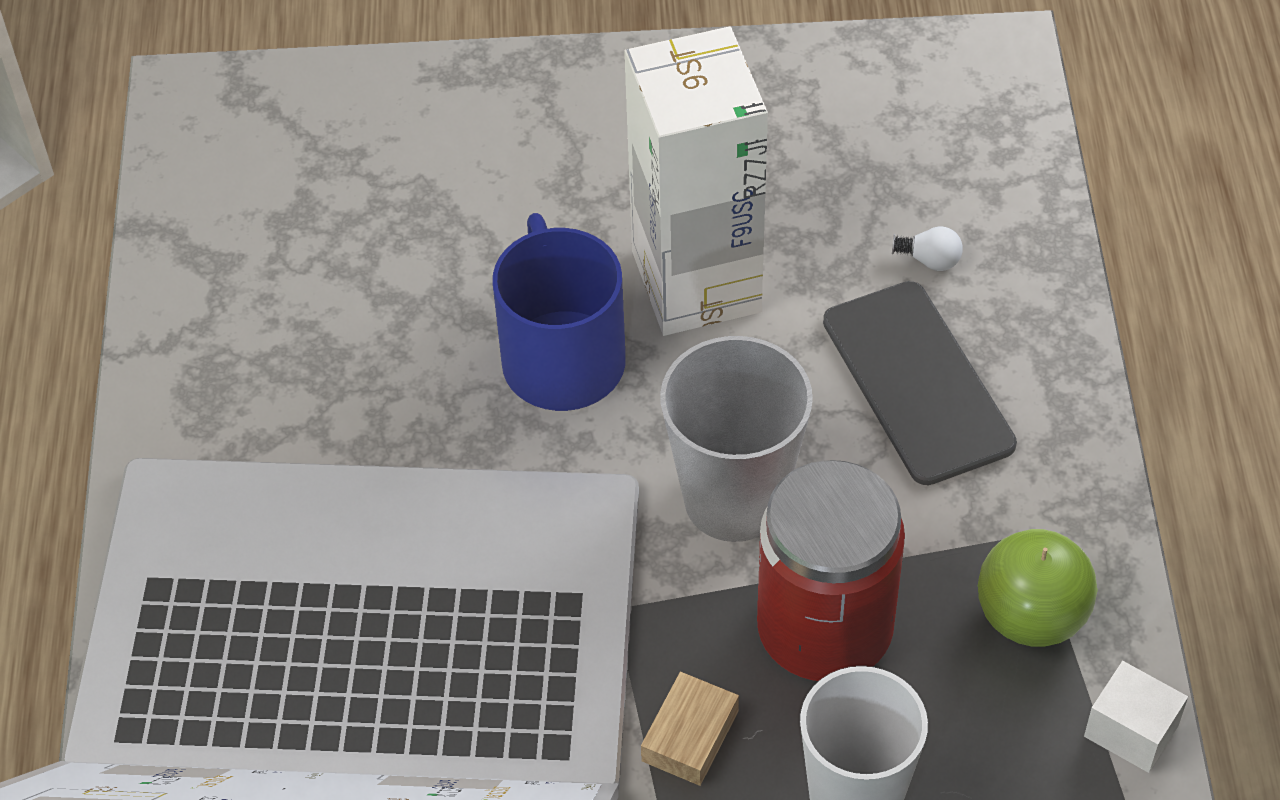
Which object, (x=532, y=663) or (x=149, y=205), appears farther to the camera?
(x=149, y=205)

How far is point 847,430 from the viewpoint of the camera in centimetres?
153.8

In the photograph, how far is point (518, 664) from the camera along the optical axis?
142.9 centimetres

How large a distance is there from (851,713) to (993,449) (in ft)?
0.818

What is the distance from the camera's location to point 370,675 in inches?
56.18

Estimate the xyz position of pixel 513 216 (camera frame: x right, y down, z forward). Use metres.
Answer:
(-0.085, -0.124, 1.647)

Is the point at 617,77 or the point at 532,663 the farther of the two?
the point at 617,77

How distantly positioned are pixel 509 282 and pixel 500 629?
0.757 feet

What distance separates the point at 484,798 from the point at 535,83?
0.610m

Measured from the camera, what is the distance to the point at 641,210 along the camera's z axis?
61.00 inches

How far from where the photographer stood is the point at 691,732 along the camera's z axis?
1.393 metres

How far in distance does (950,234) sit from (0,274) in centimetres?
143.6

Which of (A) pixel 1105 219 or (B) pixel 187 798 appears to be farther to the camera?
(A) pixel 1105 219

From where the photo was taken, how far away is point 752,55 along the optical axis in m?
1.729

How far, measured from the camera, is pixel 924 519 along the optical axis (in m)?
1.498

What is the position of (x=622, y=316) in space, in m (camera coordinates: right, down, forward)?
(-0.011, -0.052, 1.527)

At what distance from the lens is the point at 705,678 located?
4.709ft

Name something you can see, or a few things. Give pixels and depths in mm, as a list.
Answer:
- phone (919, 383): 1548 mm
- box (696, 178): 1468 mm
